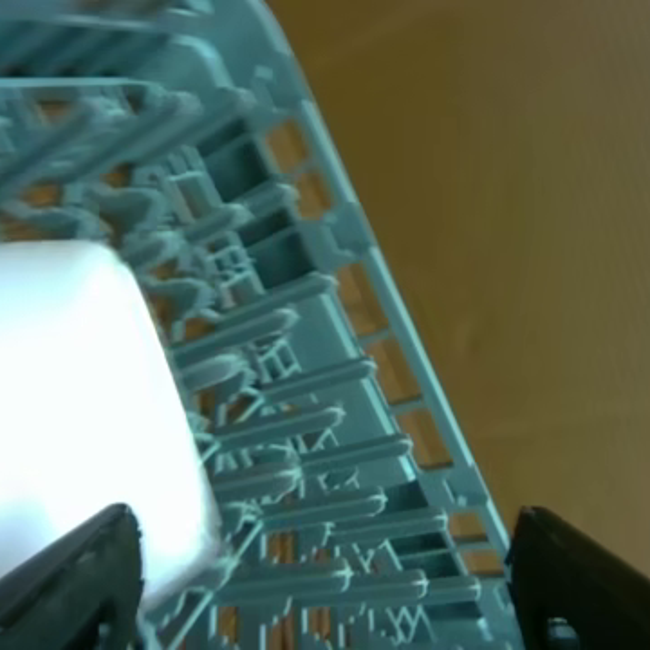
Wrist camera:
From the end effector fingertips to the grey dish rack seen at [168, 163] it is 291 millimeters.
